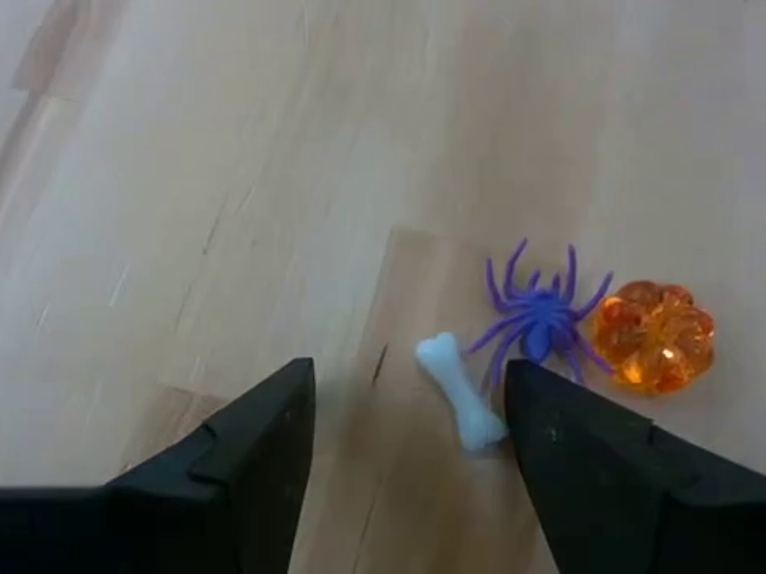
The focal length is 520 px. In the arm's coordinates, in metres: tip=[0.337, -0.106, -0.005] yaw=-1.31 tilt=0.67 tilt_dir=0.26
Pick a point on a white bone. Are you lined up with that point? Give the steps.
White bone: at (460, 391)
Going straight down, the gripper lands at: (412, 382)
Gap right in the picture ≈ 0.010 m
Gap up in the picture ≈ -0.002 m
Picture right, in the arm's axes = (cos(yaw), sin(yaw)) = (cos(-1.31), sin(-1.31)) = (0.258, -0.966)
Picture up, in the arm's axes = (-sin(yaw), cos(yaw)) = (0.966, 0.258)
Move = gap right × picture right + gap up × picture up = 0.010 × (0.258, -0.966) + (-0.002) × (0.966, 0.258) = (0.001, -0.010) m
Goal = tip + move = (0.337, -0.106) + (0.001, -0.010) = (0.338, -0.116) m
Length of the move = √(0.001² + (-0.010)²) = 0.010 m
Lined up (within 0.02 m)? 0.010 < 0.02, so yes
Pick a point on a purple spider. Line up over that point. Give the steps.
Purple spider: at (540, 311)
Going straight down, the gripper lands at: (412, 382)
Gap right in the picture ≈ 0.028 m
Gap up in the picture ≈ 0.015 m
Picture right, in the arm's axes = (cos(yaw), sin(yaw)) = (cos(-1.31), sin(-1.31)) = (0.258, -0.966)
Picture up, in the arm's axes = (-sin(yaw), cos(yaw)) = (0.966, 0.258)
Move = gap right × picture right + gap up × picture up = 0.028 × (0.258, -0.966) + 0.015 × (0.966, 0.258) = (0.022, -0.023) m
Goal = tip + move = (0.337, -0.106) + (0.022, -0.023) = (0.359, -0.129) m
Length of the move = √(0.022² + (-0.023)²) = 0.032 m
Already lined up (within 0.02 m)? 0.032 ≥ 0.02, so no
